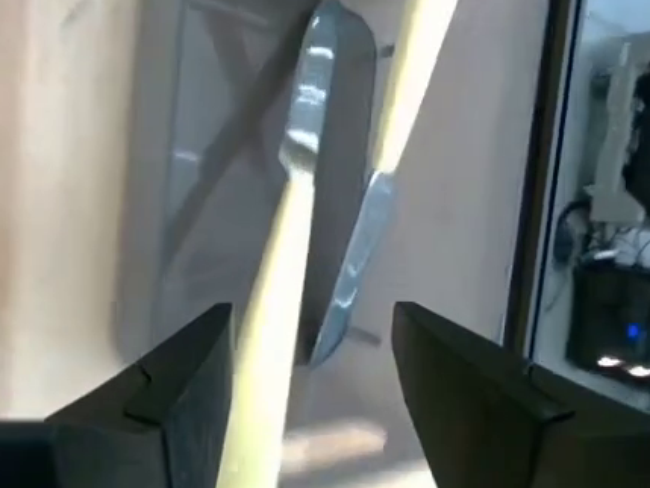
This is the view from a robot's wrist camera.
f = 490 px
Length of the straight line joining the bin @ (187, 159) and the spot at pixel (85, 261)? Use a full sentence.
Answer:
The distance from the bin @ (187, 159) to the spot at pixel (85, 261) is 5.6 cm.
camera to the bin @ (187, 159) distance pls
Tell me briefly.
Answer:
The camera is separated from the bin @ (187, 159) by 19.2 cm.
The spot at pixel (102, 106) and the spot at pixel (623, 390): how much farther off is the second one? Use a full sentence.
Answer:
In this image, the spot at pixel (623, 390) is behind the spot at pixel (102, 106) by roughly 226.2 cm.
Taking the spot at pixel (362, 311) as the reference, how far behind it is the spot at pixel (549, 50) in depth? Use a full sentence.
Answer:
The distance from the camera to the spot at pixel (549, 50) minus the distance to the spot at pixel (362, 311) comes out to 7.6 cm.
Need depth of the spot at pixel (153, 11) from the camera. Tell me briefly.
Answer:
The spot at pixel (153, 11) sits 17.5 cm from the camera.
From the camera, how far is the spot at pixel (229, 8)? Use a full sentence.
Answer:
The z-distance from the camera to the spot at pixel (229, 8) is 19.3 cm.
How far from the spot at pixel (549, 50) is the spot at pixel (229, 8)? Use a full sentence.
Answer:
The estimated distance from the spot at pixel (549, 50) to the spot at pixel (229, 8) is 23.2 cm.
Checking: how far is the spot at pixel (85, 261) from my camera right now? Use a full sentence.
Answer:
The distance between the lens and the spot at pixel (85, 261) is 17.2 cm.
